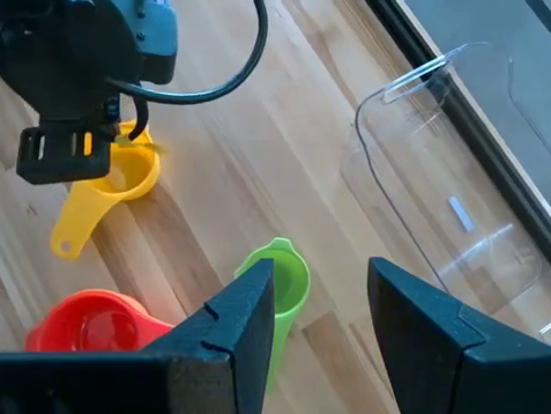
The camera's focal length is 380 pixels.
Q: How should I move — left/right, up/down — so the gripper aims at the red cup at (99, 322) (millimeters)?
A: left by 187 and down by 162
Q: Tool tip moves 100 millimetres along its heading. Still short of the yellow cup at (96, 194) afterwards?
A: Yes
Q: What's the fingertip-to-target distance if the target is the green cup at (291, 276) (millimeters)? Just the number.
A: 254
